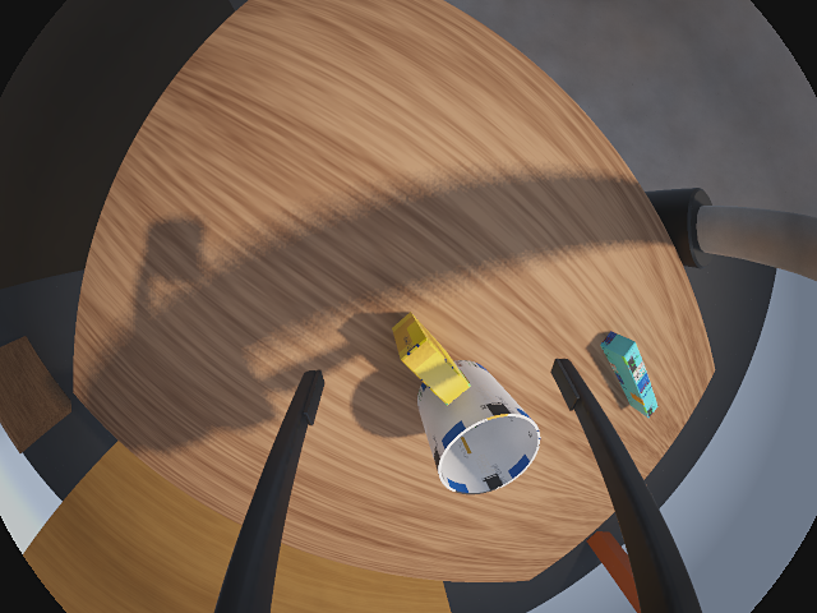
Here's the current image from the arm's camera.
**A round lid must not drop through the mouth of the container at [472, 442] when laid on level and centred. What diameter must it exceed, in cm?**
5 cm.

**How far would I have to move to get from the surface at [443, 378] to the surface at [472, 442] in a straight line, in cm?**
8 cm.

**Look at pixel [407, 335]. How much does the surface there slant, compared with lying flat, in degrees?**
90 deg.

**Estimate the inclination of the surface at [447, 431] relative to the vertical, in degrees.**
0 deg.

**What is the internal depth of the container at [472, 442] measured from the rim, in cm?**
6 cm.

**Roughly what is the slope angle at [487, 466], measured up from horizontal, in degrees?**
90 deg.

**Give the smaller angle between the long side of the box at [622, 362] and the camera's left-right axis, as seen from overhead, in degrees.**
45 deg.

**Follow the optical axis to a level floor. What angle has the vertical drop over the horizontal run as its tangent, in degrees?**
75 deg.

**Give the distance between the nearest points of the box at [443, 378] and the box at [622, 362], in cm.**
14 cm.

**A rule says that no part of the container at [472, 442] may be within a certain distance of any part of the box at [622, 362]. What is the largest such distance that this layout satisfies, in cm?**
11 cm.

